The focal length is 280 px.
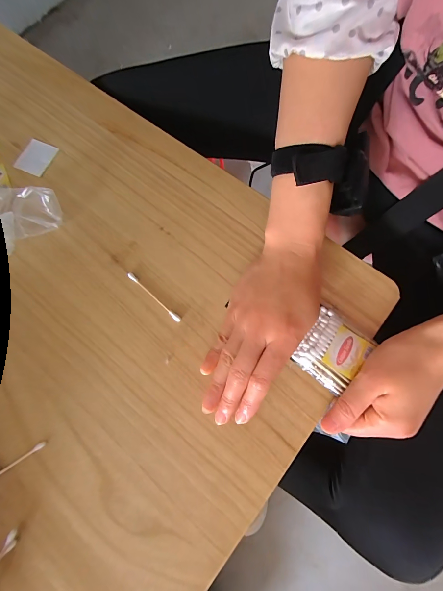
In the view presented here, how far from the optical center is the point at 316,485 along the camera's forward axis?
1.098ft

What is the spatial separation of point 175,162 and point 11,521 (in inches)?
14.64

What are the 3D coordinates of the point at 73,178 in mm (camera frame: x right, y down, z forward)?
(-170, -134, 317)

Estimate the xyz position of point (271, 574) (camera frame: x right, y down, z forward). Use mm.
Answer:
(109, 611, 607)

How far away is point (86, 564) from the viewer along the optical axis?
0.221 metres

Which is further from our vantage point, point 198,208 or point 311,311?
point 198,208

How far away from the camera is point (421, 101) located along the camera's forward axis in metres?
0.257

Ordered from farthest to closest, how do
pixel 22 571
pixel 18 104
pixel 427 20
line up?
pixel 18 104, pixel 22 571, pixel 427 20

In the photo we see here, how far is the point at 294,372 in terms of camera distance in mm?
258

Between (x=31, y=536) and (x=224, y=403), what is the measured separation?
0.626 ft

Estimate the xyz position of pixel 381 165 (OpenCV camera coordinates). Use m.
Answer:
(0.167, -0.136, 0.290)

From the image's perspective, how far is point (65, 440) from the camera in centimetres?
24.6

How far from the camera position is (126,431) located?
0.812ft

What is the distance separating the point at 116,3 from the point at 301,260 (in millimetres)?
1355

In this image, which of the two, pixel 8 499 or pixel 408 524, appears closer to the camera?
pixel 8 499

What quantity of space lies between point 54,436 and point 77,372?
5.7cm

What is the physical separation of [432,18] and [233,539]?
0.409 meters

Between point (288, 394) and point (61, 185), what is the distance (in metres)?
0.330

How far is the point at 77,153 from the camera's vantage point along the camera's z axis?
325mm

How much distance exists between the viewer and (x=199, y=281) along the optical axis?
281 mm

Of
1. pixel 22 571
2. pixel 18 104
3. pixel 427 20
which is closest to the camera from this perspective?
pixel 427 20

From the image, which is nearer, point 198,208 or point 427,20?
point 427,20

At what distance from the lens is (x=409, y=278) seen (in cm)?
31.3
